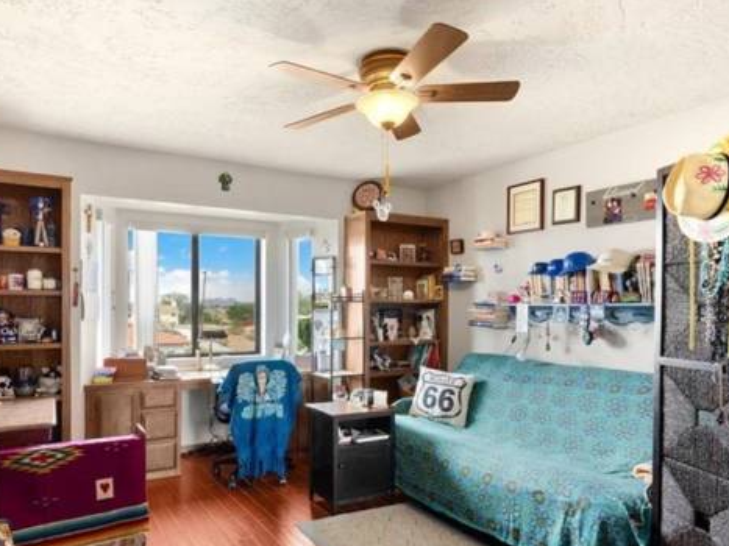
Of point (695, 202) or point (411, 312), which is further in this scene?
point (411, 312)

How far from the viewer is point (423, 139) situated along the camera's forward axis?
12.0 ft

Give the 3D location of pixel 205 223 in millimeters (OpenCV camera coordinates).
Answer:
(-1470, -437, 4652)

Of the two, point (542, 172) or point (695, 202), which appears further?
point (542, 172)

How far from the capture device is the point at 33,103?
2.85m

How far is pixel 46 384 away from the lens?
325 cm

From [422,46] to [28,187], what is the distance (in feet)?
9.54

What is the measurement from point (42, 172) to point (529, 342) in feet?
12.1

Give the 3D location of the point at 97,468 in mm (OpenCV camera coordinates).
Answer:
(-1210, 888, 2179)

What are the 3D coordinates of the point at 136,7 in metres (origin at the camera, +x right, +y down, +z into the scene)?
(-0.86, -0.99, 1.95)

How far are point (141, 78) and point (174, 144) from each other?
109 centimetres

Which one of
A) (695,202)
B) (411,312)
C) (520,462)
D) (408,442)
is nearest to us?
(695,202)

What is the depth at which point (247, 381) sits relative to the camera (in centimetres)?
356

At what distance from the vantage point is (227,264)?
483 cm

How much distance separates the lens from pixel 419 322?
490 cm

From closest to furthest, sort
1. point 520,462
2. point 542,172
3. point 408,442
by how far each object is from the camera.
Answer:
point 520,462 → point 408,442 → point 542,172

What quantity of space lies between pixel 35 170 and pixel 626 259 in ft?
12.7

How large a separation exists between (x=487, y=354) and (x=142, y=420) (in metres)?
2.75

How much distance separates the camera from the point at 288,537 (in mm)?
2835

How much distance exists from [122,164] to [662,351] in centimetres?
351

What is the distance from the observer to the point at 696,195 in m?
1.93

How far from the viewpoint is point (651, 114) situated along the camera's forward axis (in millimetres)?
3233

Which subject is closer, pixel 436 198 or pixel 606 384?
pixel 606 384
